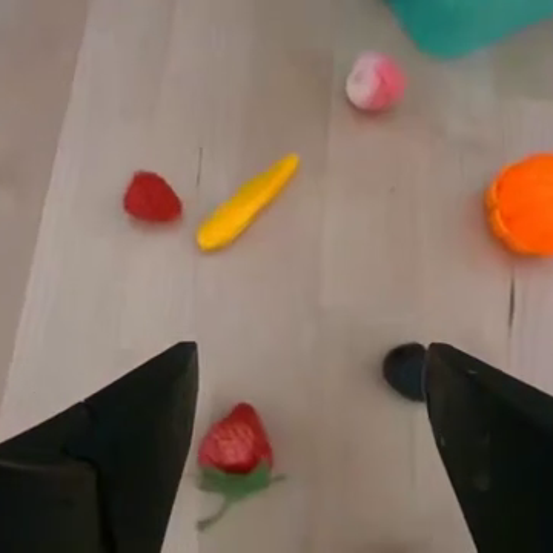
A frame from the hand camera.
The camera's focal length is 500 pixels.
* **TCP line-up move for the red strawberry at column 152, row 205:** Left by 6.1 cm, up by 0.9 cm
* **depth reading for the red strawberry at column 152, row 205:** 23.3 cm
